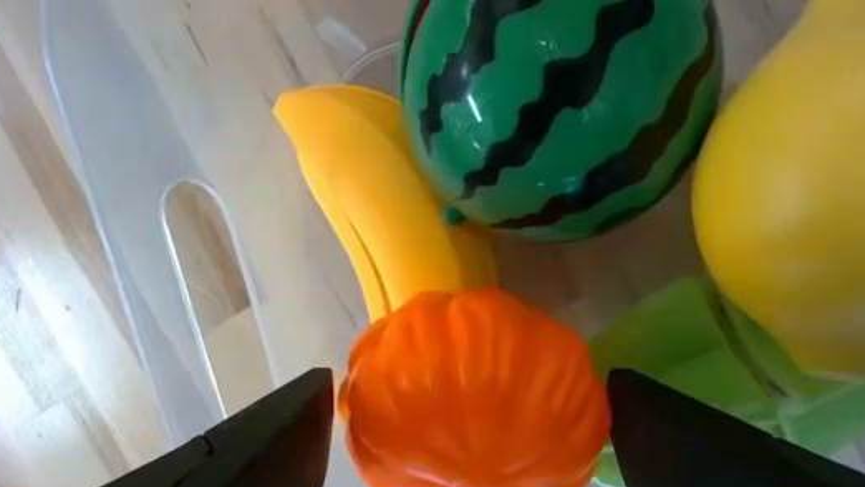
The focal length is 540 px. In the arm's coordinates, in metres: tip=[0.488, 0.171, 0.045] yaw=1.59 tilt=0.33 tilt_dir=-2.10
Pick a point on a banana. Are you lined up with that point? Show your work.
Banana: at (416, 255)
Going straight down, the gripper lands at: (483, 396)
Error right in the image ≈ -0.018 m
Error up in the image ≈ 0.027 m
Image right, in the arm's axes = (cos(yaw), sin(yaw)) = (cos(1.59), sin(1.59)) = (-0.019, 1.000)
Image up, in the arm's axes = (-sin(yaw), cos(yaw)) = (-1.000, -0.019)
Move = error right × image right + error up × image up = -0.018 × (-0.019, 1.000) + 0.027 × (-1.000, -0.019) = (-0.027, -0.019) m
Goal = tip + move = (0.488, 0.171) + (-0.027, -0.019) = (0.461, 0.152) m
Length of the move = √((-0.027)² + (-0.019)²) = 0.033 m
Lined up (within 0.02 m)? 0.033 ≥ 0.02, so no
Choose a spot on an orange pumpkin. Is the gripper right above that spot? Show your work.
Orange pumpkin: at (471, 405)
Going straight down, the gripper lands at: (483, 396)
Error right in the image ≈ 0.000 m
Error up in the image ≈ 0.003 m
Image right, in the arm's axes = (cos(yaw), sin(yaw)) = (cos(1.59), sin(1.59)) = (-0.019, 1.000)
Image up, in the arm's axes = (-sin(yaw), cos(yaw)) = (-1.000, -0.019)
Move = error right × image right + error up × image up = 0.000 × (-0.019, 1.000) + 0.003 × (-1.000, -0.019) = (-0.003, 0.000) m
Goal = tip + move = (0.488, 0.171) + (-0.003, 0.000) = (0.485, 0.171) m
Length of the move = √((-0.003)² + 0.000²) = 0.003 m
Lined up (within 0.02 m)? 0.003 < 0.02, so yes
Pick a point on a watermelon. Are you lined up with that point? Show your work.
Watermelon: at (559, 90)
Going straight down, the gripper lands at: (483, 396)
Error right in the image ≈ 0.013 m
Error up in the image ≈ 0.057 m
Image right, in the arm's axes = (cos(yaw), sin(yaw)) = (cos(1.59), sin(1.59)) = (-0.019, 1.000)
Image up, in the arm's axes = (-sin(yaw), cos(yaw)) = (-1.000, -0.019)
Move = error right × image right + error up × image up = 0.013 × (-0.019, 1.000) + 0.057 × (-1.000, -0.019) = (-0.057, 0.012) m
Goal = tip + move = (0.488, 0.171) + (-0.057, 0.012) = (0.431, 0.183) m
Length of the move = √((-0.057)² + 0.012²) = 0.058 m
Lined up (within 0.02 m)? 0.058 ≥ 0.02, so no
